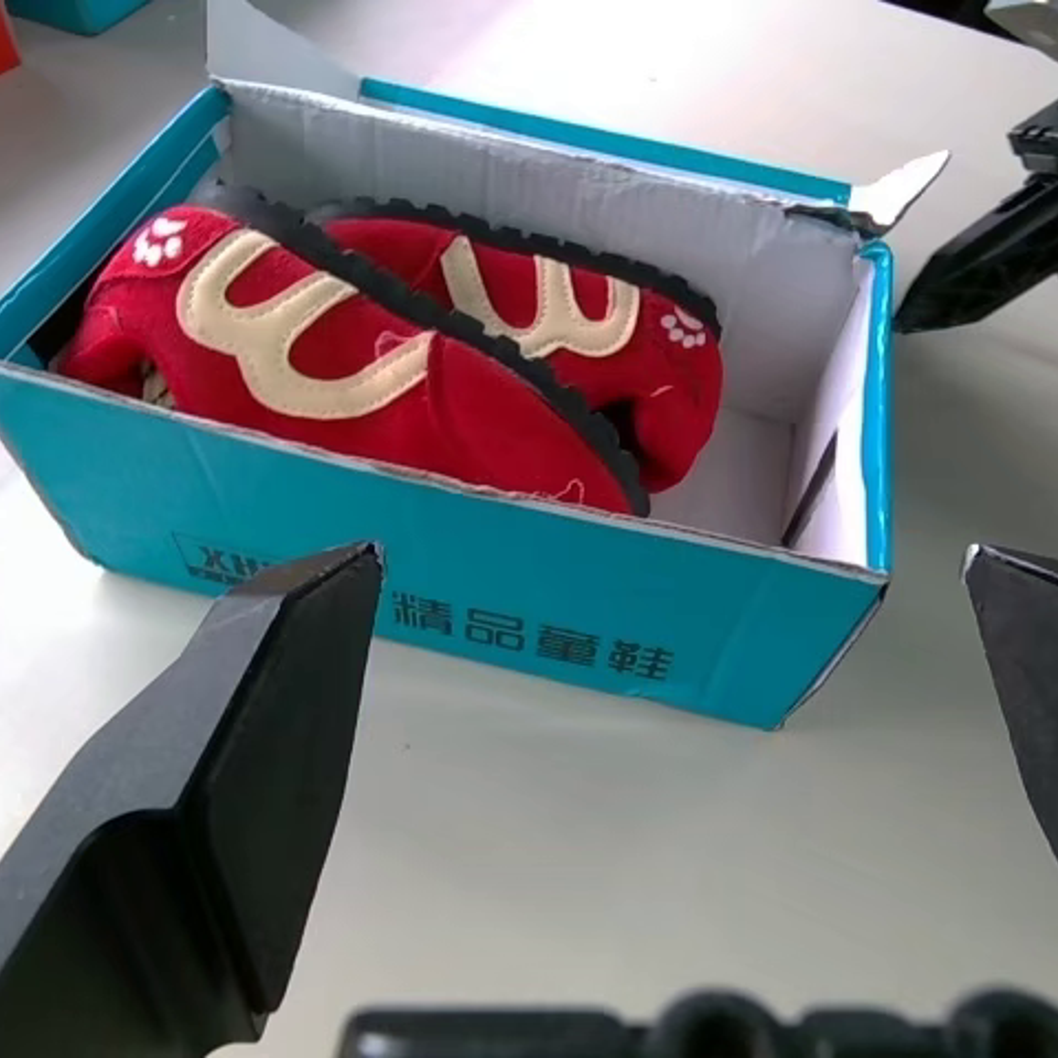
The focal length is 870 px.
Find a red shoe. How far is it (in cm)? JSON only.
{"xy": [274, 331], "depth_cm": 20.4}
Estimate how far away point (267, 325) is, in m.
0.20
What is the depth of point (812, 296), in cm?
26.6
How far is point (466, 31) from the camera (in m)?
0.44
